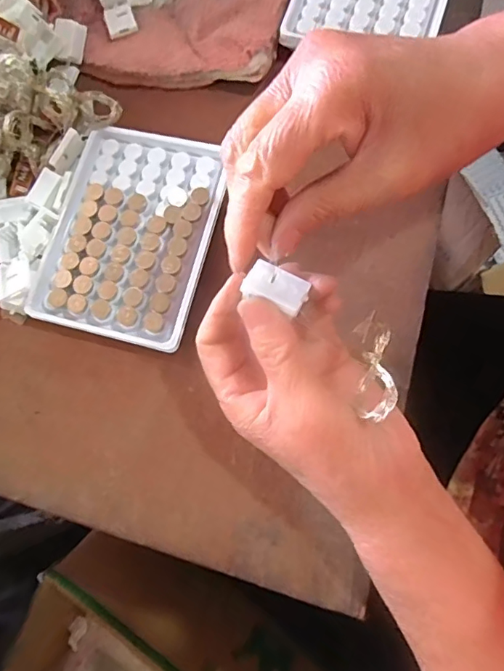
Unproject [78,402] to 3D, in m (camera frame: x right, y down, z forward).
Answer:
(-0.099, 0.038, 0.293)

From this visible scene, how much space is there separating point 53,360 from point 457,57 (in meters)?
0.248

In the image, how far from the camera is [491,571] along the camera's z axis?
9.91 inches

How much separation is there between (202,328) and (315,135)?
4.16 inches

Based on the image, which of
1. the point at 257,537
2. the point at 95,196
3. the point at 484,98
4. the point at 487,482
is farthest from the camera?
the point at 487,482

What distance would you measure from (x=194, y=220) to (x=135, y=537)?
0.178 m

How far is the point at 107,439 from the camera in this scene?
0.950 feet

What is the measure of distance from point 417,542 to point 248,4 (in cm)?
32.9

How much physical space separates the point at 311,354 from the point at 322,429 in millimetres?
51

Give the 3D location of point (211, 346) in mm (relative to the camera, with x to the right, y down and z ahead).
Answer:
(-20, 5, 248)

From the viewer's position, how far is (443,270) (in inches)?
36.01

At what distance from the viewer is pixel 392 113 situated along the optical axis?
17.7cm

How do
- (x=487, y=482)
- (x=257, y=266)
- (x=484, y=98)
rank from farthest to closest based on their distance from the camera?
1. (x=487, y=482)
2. (x=257, y=266)
3. (x=484, y=98)

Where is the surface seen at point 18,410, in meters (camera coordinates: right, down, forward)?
(-0.135, 0.043, 0.293)

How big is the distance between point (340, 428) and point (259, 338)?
5.1 centimetres

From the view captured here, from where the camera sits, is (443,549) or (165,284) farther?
(165,284)

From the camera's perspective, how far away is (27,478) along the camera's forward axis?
28.5 cm

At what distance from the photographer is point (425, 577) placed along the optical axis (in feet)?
0.767

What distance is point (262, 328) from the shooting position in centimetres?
22.4

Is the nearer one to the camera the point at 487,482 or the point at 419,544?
the point at 419,544

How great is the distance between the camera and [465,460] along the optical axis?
16.54 inches

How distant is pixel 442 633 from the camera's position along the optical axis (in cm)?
23.8
